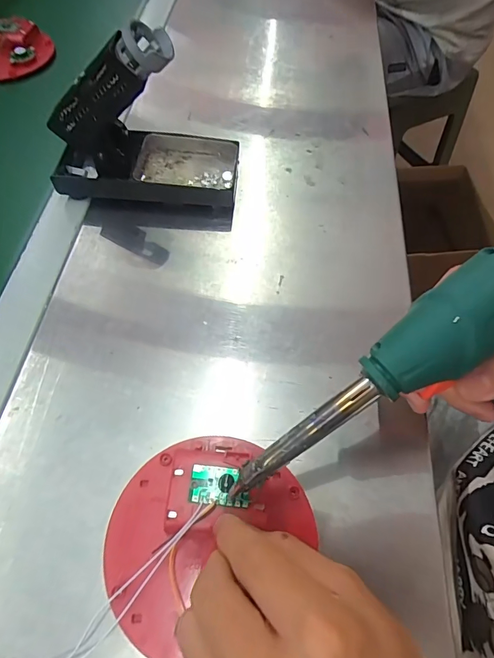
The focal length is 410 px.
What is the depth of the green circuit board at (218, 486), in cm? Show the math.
Endpoints: (188, 489), (248, 495)
Physical size ≈ 3.5 cm
Size in the image = √((248 − 188)² + (495 − 489)²) = 60 px
Distance = focal length × physical size ÷ size in the image = 410 × 3.5 ÷ 60 = 23.9 cm
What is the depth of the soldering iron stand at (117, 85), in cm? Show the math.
Endpoints: (51, 176), (237, 175)
Physical size ≈ 16.1 cm
Size in the image = √((237 − 51)² + (176 − 175)²) = 186 px
Distance = focal length × physical size ÷ size in the image = 410 × 16.1 ÷ 186 = 35.5 cm
